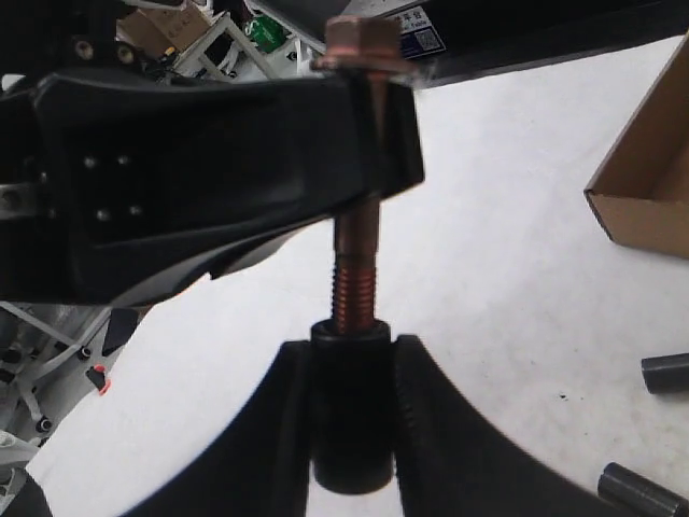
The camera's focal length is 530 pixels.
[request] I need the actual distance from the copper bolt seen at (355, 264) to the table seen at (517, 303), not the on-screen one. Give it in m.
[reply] Best guess: 0.278 m.
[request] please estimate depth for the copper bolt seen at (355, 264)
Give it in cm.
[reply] It's about 10.8 cm away.
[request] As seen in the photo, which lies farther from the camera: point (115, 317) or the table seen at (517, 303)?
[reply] I'd go with point (115, 317).
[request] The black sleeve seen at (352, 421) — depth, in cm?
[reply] I'd estimate 10.6 cm.
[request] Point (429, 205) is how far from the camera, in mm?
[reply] Maybe 488 mm.
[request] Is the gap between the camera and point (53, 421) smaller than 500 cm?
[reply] Yep.
